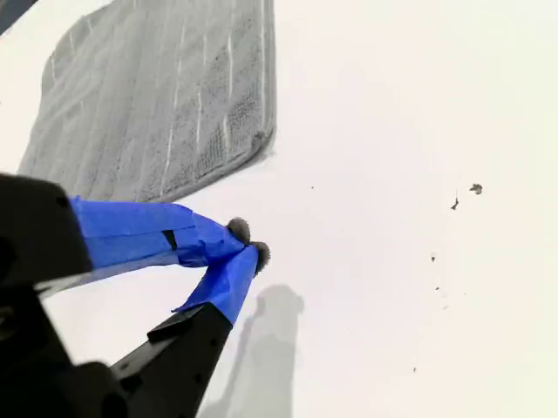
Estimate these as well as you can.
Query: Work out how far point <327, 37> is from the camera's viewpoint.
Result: 8.6 inches
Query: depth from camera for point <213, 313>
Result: 3.9 inches
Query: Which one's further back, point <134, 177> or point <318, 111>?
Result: Point <134, 177>
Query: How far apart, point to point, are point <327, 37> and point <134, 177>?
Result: 5.7 inches
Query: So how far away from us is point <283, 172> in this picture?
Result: 7.6 inches
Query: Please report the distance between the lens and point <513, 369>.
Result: 4.5 inches
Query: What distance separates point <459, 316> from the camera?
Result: 5.0 inches
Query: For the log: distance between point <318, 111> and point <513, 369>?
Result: 5.3 inches
